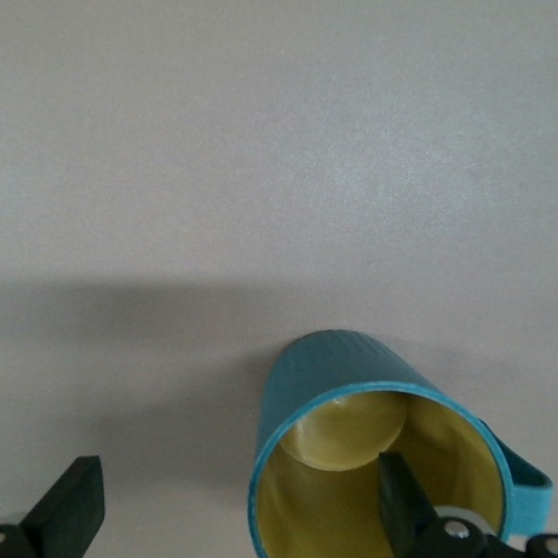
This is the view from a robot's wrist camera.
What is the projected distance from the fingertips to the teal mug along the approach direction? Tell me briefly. Roughly 0.034 m ahead of the tips.
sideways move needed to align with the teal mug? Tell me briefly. About 0.023 m to the right.
